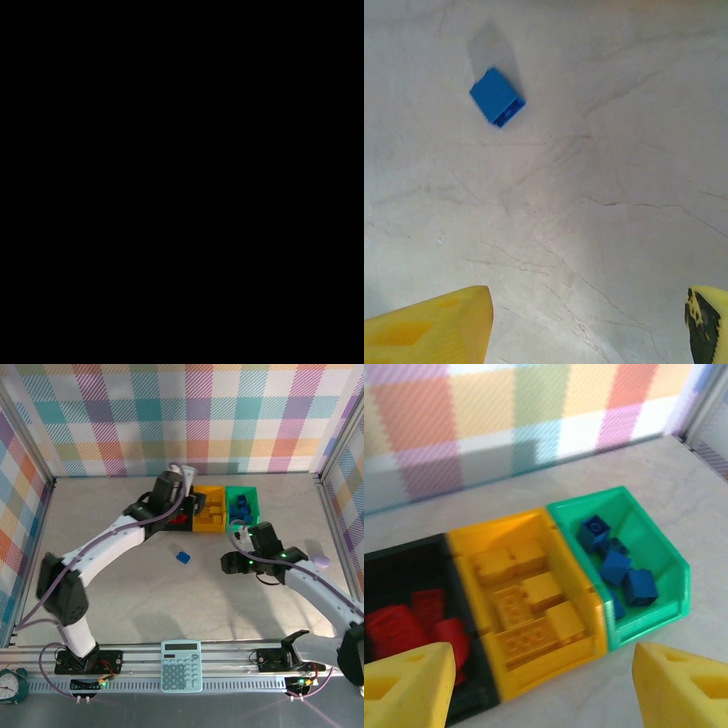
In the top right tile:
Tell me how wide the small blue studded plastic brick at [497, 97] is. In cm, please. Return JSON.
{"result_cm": 4}
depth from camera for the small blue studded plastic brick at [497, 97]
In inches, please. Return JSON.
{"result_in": 10}
